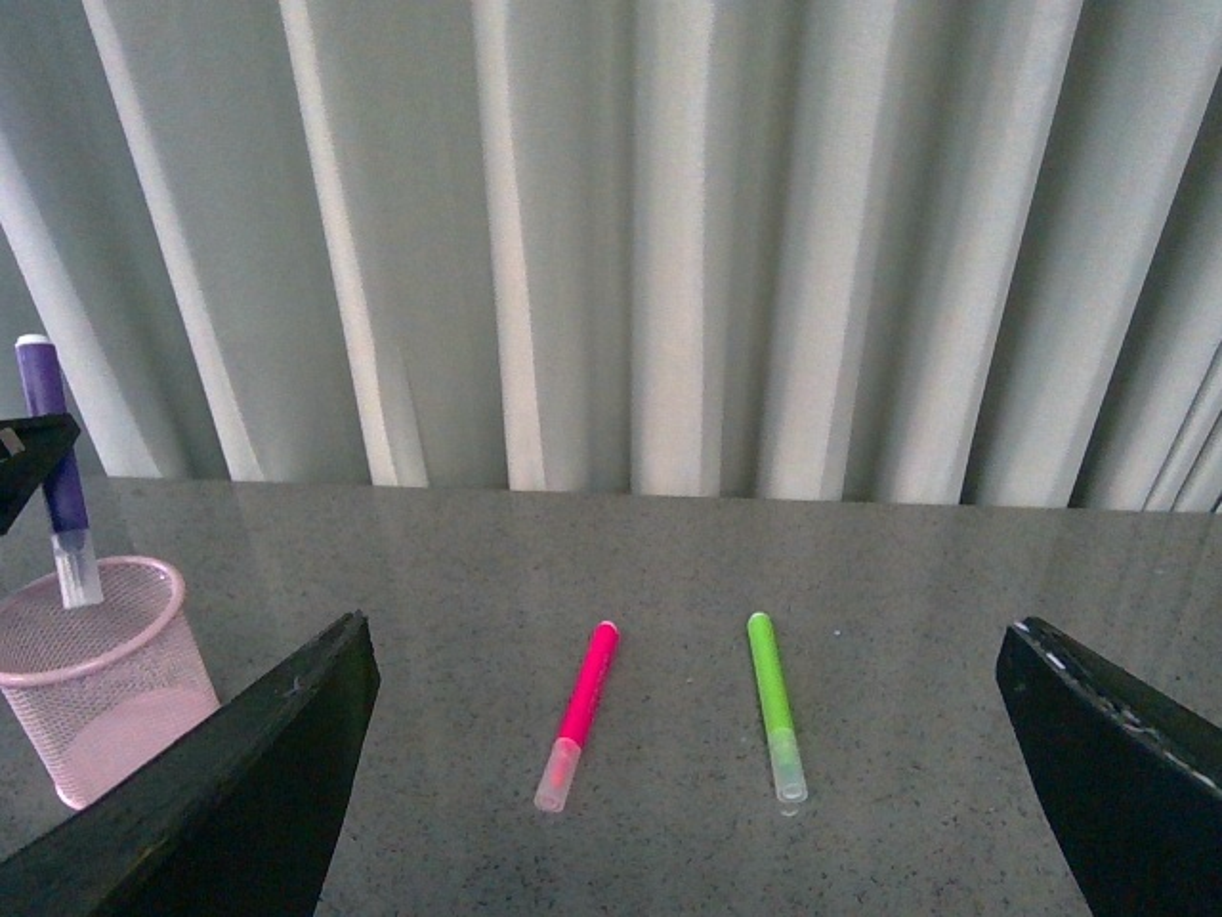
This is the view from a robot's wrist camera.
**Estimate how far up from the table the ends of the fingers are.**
Around 10.6 inches

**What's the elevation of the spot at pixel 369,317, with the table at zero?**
Around 6.3 inches

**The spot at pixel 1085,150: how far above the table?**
Around 11.0 inches

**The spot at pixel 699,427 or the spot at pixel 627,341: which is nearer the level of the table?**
The spot at pixel 699,427

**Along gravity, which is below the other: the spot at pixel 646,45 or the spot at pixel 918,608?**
The spot at pixel 918,608

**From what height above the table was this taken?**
Around 13.2 inches

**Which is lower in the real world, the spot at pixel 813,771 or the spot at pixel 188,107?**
The spot at pixel 813,771

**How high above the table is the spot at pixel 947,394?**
Around 4.1 inches

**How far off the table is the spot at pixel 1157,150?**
Around 11.1 inches

